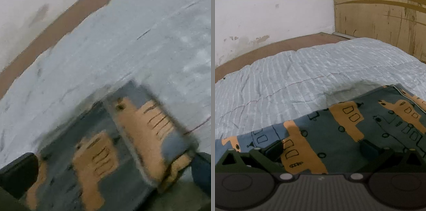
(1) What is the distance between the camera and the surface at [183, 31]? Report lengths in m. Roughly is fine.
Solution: Roughly 0.26m.
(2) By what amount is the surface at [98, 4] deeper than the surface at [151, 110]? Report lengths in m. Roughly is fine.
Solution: Roughly 0.71m.
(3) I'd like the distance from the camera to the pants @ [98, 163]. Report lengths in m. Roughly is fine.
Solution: Roughly 0.18m.
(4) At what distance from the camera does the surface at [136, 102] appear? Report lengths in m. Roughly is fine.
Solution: Roughly 0.21m.
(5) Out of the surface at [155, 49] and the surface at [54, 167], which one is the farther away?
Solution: The surface at [155, 49].
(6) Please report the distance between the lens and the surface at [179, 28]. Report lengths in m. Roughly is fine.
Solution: Roughly 0.27m.
